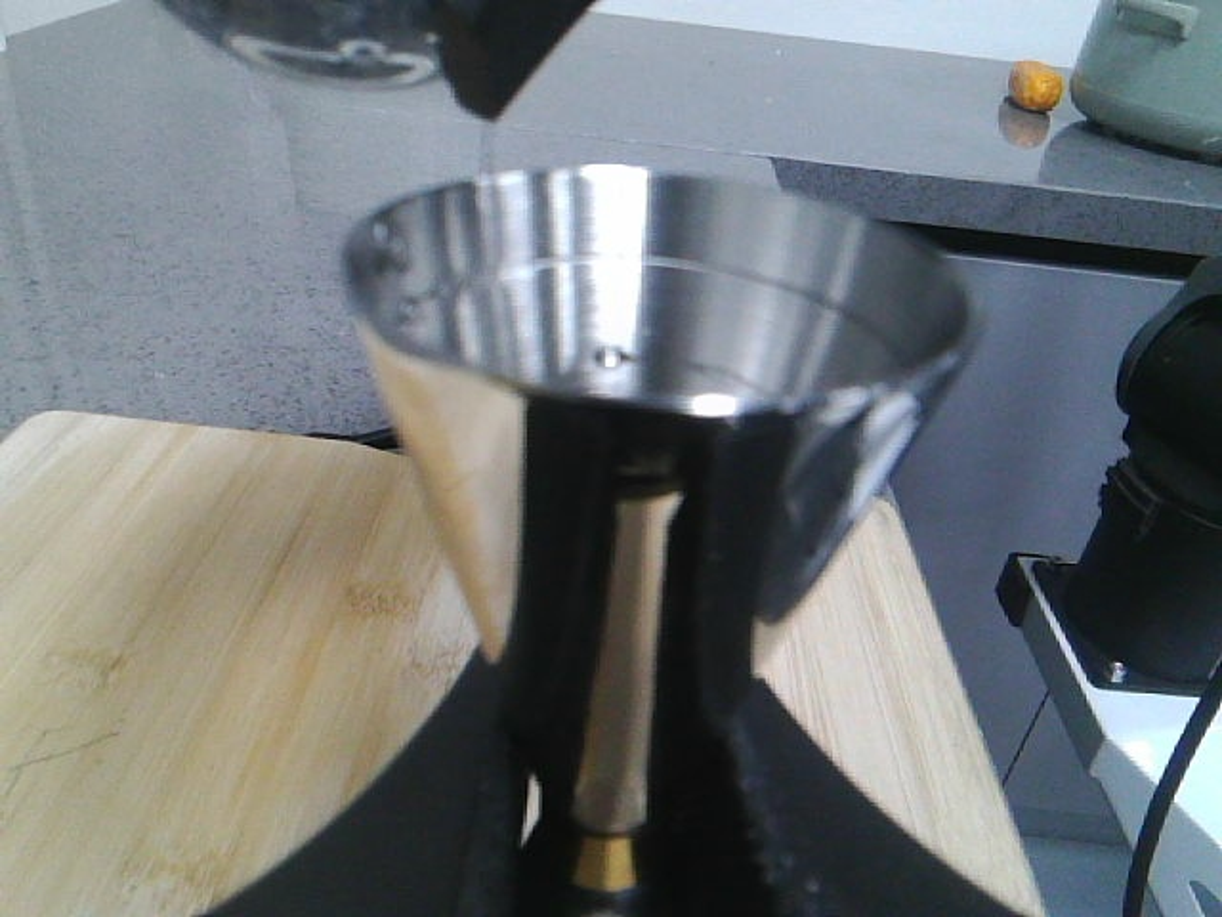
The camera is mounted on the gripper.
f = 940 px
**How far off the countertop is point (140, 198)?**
0.0 inches

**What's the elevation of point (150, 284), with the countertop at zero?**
0.0 inches

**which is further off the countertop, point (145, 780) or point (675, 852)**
point (675, 852)

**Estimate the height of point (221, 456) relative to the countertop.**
0.8 inches

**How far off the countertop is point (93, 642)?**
0.8 inches

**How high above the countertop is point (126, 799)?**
0.8 inches

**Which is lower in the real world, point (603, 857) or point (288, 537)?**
point (288, 537)

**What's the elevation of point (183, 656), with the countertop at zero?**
0.8 inches

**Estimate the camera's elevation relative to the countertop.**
7.7 inches

